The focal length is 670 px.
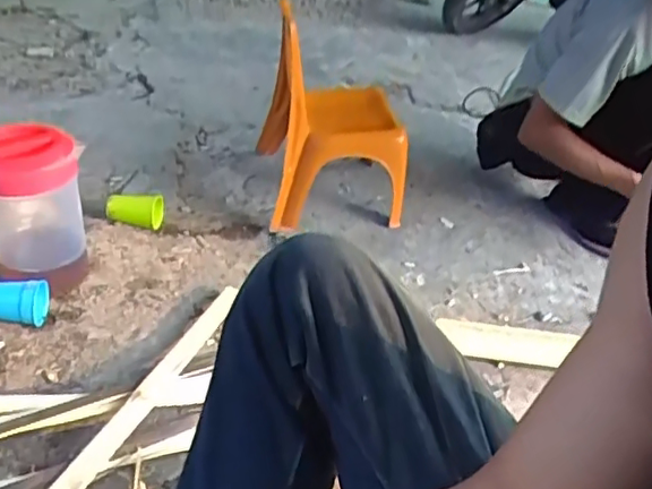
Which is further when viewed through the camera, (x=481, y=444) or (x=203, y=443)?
(x=203, y=443)

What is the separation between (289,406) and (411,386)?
10.2cm

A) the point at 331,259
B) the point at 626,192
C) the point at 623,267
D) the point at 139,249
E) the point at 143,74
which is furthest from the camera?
the point at 143,74

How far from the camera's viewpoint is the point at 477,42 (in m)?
2.698

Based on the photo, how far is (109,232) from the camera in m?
1.341

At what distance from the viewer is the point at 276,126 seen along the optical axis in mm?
1616

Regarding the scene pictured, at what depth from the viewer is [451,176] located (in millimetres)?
1696

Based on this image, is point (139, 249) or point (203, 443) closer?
point (203, 443)

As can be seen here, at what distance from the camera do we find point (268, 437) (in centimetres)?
54.0

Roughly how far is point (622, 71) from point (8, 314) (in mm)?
1230

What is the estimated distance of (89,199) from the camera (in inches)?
60.76

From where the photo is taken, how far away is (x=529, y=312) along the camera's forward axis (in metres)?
1.316

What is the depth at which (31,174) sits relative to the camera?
1032 mm

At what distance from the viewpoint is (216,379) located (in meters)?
0.592

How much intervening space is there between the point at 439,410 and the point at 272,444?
0.457ft

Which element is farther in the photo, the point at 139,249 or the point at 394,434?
the point at 139,249

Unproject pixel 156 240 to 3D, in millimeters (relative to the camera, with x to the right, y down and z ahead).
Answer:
(-343, -8, 1352)

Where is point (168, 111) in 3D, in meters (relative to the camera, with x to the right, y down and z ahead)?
(-0.494, -0.416, 2.082)

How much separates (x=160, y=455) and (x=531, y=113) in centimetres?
104.3

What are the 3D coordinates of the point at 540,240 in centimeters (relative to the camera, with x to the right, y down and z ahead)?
(48.8, -0.9, 152.5)

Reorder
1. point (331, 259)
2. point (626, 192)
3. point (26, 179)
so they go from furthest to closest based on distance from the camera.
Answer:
point (626, 192)
point (26, 179)
point (331, 259)

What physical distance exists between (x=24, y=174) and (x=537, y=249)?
1.057 meters

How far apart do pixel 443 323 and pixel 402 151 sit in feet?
1.389
